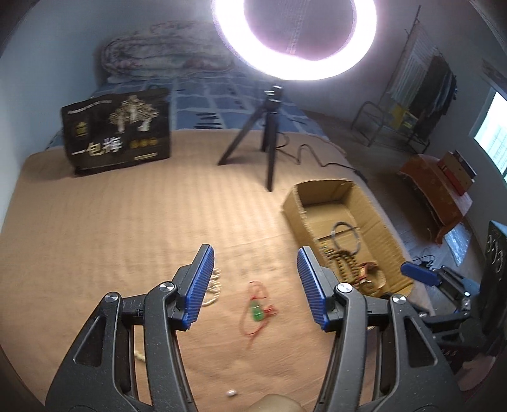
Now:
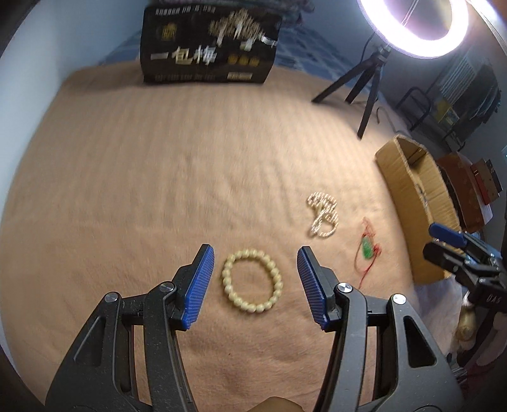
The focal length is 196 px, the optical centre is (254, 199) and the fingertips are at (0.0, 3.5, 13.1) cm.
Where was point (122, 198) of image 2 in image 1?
[63, 278]
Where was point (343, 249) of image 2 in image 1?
[226, 315]
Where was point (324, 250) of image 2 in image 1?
[205, 316]
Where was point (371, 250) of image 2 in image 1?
[263, 312]
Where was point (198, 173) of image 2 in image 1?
[106, 258]
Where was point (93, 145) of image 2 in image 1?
[43, 233]
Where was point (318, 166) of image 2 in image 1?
[205, 238]
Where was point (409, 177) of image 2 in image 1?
[305, 229]
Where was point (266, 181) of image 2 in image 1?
[154, 261]
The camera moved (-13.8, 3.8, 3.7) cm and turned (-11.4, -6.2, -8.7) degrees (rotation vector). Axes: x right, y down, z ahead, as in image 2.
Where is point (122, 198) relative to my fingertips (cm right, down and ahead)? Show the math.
Same point in image 1: (63, 278)
Lens distortion: too large to triangulate
Depth by eye: about 17.7 cm
Right of the camera: about -14.2 cm
Down from the camera: about -0.2 cm
Offset = (right, down, depth) - fingertips = (-14.2, -0.2, 17.7) - (0.0, 3.5, 13.1) = (-14.2, -3.7, 4.6) cm
Is that point where the fingertips would close? no
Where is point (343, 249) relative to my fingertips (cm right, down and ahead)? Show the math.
Same point in image 1: (226, 315)
Lens distortion: too large to triangulate
Depth by eye: about 21.3 cm
Right of the camera: about 10.7 cm
Down from the camera: about 6.0 cm
Offset = (right, down, depth) - fingertips = (10.7, 6.0, 21.3) - (0.0, 3.5, 13.1) = (10.7, 2.5, 8.2) cm
Is that point where the fingertips would close? no
